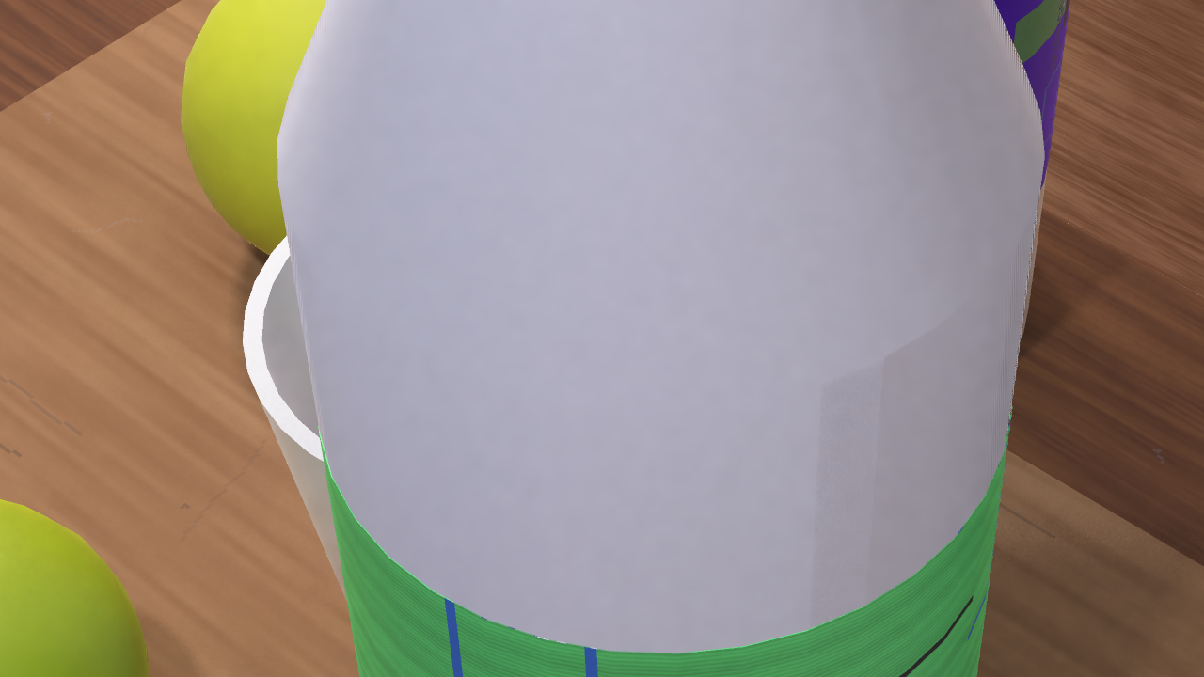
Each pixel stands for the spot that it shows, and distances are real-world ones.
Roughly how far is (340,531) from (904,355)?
7.4cm

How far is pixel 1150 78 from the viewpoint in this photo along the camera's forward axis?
2.751 feet

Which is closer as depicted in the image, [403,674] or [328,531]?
[403,674]

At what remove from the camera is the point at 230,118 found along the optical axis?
1.509 feet

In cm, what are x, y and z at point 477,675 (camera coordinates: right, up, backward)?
(-1.3, -3.5, -25.3)

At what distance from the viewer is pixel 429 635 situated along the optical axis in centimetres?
25.4

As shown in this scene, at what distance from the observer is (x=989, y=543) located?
266 mm

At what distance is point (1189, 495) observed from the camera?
1.475 ft

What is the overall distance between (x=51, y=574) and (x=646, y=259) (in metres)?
0.194

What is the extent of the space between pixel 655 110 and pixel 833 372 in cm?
3.0

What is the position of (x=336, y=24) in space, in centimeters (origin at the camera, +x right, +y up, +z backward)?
(-2.5, 2.9, -22.6)

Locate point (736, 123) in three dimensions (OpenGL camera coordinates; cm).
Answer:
(1.1, 1.8, -20.6)

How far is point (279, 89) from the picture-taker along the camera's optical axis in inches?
17.91

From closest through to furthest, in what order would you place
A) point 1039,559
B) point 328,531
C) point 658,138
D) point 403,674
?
1. point 658,138
2. point 403,674
3. point 328,531
4. point 1039,559

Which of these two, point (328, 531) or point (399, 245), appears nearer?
point (399, 245)

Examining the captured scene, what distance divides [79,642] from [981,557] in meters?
0.166

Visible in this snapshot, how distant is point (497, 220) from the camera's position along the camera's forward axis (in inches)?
8.35

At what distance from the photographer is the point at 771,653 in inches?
9.57

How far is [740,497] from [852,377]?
16mm

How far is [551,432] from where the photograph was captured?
220 millimetres

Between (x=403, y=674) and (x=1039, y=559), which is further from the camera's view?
(x=1039, y=559)

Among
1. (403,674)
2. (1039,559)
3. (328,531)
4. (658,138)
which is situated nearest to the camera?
(658,138)

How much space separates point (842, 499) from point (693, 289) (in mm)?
31
